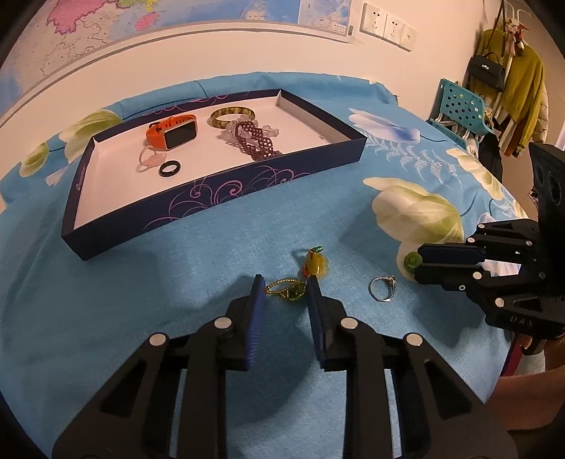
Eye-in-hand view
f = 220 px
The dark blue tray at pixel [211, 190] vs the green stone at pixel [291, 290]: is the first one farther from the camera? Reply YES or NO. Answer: YES
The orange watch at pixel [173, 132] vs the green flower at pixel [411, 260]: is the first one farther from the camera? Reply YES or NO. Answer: YES
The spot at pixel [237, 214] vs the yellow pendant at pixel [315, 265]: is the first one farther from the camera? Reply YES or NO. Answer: YES
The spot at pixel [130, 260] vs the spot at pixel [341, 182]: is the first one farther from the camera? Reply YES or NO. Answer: NO
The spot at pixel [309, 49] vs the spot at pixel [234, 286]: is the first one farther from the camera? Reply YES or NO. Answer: YES
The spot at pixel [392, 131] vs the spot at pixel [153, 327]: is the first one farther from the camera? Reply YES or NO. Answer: YES
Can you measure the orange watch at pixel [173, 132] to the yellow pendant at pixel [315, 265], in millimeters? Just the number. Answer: 203
